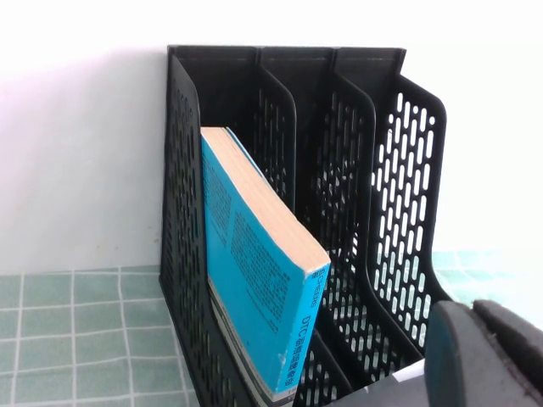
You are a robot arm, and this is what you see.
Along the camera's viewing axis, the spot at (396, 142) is 552 millimeters out.
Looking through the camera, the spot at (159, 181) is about 559 millimeters away.
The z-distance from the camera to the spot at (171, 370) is 514 millimeters.
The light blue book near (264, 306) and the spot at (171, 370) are 228 millimeters apart.
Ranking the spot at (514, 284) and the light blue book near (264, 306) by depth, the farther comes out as the spot at (514, 284).
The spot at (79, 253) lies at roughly 583 millimeters from the camera.
